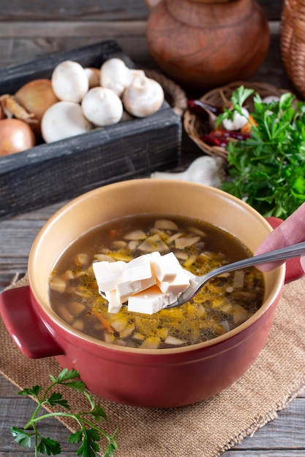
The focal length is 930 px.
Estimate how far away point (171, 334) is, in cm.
81.5
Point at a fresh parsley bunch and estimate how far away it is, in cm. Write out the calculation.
Pixel: (81, 419)
Edges: (17, 393), (116, 443)
Size in the image = √((116 - 17)² + (443 - 393)²) = 111 px
Actual size ≈ 9.4 cm
Depth = focal length × actual size / size in the image = 930 × 9.4 / 111 = 78.8 cm
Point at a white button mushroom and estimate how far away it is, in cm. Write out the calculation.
Pixel: (63, 121)
Edges: (41, 128), (83, 115)
Size in the image = √((83 - 41)² + (128 - 115)²) = 44 px
Actual size ≈ 5.0 cm
Depth = focal length × actual size / size in the image = 930 × 5.0 / 44 = 105.7 cm
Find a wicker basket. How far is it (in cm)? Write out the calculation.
Pixel: (219, 101)
Edges: (189, 137), (265, 82)
Size in the image = √((265 - 189)² + (137 - 82)²) = 94 px
Actual size ≈ 11.5 cm
Depth = focal length × actual size / size in the image = 930 × 11.5 / 94 = 113.8 cm
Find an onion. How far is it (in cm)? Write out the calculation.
Pixel: (36, 100)
Edges: (35, 133), (37, 79)
Size in the image = √((37 - 35)² + (133 - 79)²) = 54 px
Actual size ≈ 6.3 cm
Depth = focal length × actual size / size in the image = 930 × 6.3 / 54 = 108.5 cm
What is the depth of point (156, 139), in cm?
107.1
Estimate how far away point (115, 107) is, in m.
1.044
